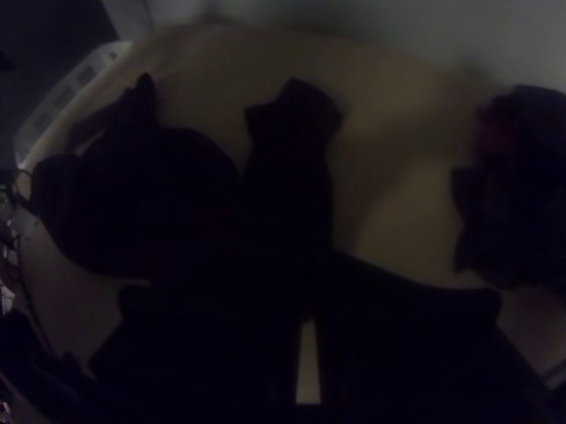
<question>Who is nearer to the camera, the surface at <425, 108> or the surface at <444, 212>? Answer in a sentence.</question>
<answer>In this photo, of the surface at <425, 108> and the surface at <444, 212>, the one closer to the camera is the surface at <444, 212>.</answer>
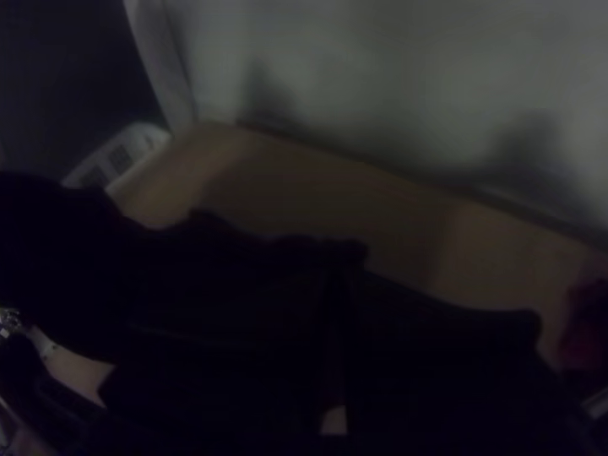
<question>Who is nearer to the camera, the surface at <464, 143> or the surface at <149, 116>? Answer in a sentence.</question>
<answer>In this photo, of the surface at <464, 143> and the surface at <149, 116>, the one closer to the camera is the surface at <464, 143>.</answer>
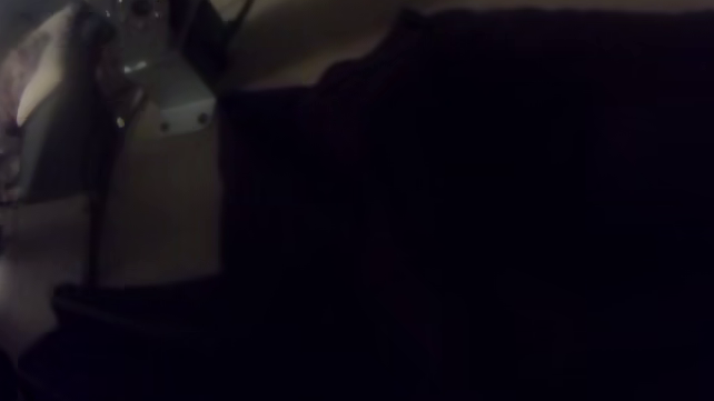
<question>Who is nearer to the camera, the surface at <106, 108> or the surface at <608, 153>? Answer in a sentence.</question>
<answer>In this photo, of the surface at <106, 108> and the surface at <608, 153>, the one closer to the camera is the surface at <608, 153>.</answer>
